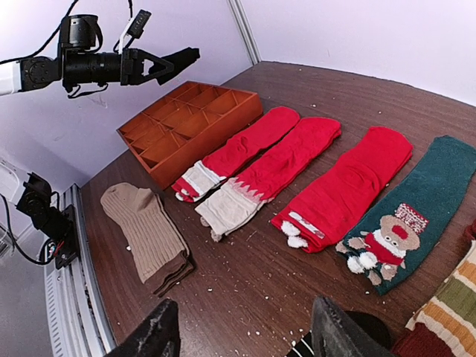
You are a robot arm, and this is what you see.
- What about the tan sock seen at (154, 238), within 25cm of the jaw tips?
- nope
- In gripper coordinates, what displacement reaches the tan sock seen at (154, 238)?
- left by 13.8cm, down by 14.7cm, forward by 23.9cm
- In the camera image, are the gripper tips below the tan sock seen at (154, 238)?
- yep
